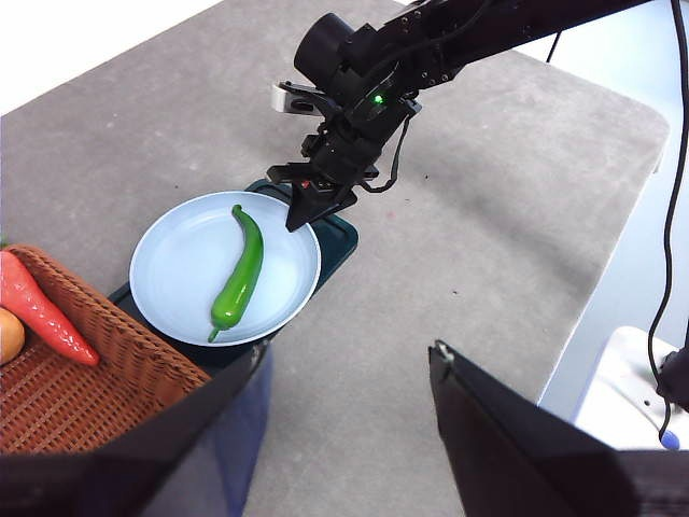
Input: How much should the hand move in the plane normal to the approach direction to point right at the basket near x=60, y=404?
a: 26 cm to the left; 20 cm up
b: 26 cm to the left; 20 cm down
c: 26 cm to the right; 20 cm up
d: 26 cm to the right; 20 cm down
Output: b
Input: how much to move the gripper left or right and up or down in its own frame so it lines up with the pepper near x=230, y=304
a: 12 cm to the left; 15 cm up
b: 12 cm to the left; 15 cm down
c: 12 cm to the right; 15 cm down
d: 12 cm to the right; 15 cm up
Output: b
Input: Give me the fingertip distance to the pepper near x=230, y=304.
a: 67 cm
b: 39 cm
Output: b
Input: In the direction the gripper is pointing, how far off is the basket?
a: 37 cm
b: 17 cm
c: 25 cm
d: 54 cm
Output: c
